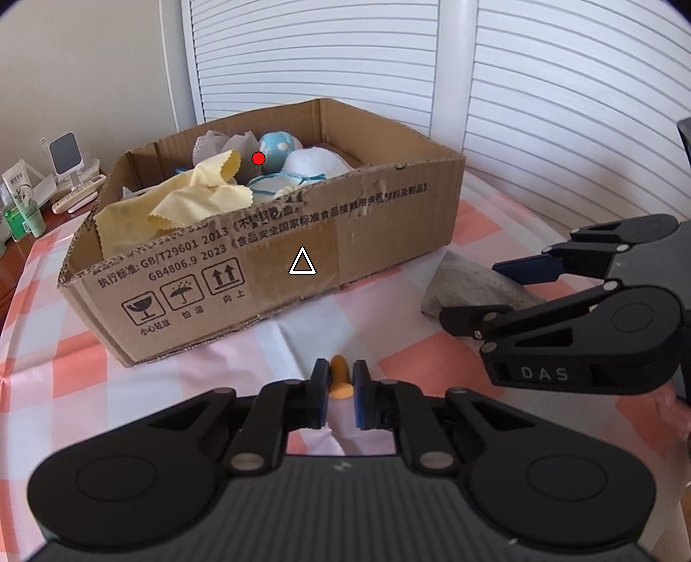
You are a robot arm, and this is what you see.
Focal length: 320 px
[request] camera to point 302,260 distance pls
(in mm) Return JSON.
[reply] {"answer_mm": 181}
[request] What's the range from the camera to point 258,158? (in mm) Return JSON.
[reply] {"answer_mm": 285}
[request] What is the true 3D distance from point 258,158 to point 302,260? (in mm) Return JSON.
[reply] {"answer_mm": 162}
